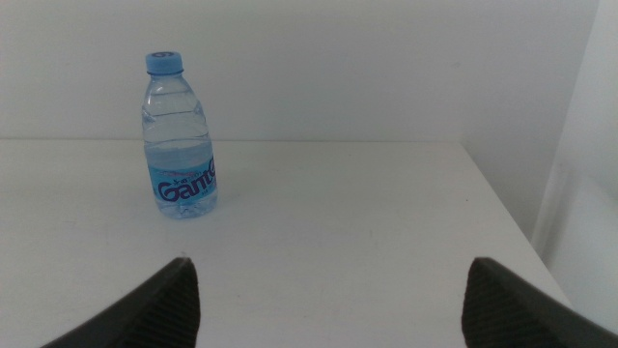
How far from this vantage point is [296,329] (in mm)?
329

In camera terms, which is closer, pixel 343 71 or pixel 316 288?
pixel 316 288

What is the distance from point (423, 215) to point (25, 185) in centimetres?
46.8

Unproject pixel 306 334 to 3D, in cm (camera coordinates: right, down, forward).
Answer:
(0.3, 11.7, 32.4)

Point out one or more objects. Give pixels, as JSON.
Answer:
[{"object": "clear water bottle", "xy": [179, 145]}]

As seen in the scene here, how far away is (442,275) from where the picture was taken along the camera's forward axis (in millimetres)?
383

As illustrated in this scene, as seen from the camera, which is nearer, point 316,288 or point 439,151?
point 316,288

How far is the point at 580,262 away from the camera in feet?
1.897

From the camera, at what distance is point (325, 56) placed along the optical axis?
585 mm

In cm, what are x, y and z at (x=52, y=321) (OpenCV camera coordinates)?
(-19.0, 11.0, 33.3)

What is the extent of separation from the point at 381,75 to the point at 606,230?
1.097 ft

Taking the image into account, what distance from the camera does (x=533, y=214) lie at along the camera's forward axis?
0.700 metres

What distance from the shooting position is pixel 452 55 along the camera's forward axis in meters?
0.581

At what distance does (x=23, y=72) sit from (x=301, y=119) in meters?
0.390

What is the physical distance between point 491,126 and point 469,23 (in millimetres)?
152

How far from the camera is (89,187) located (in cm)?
52.3

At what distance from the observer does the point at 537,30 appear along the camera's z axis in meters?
0.562
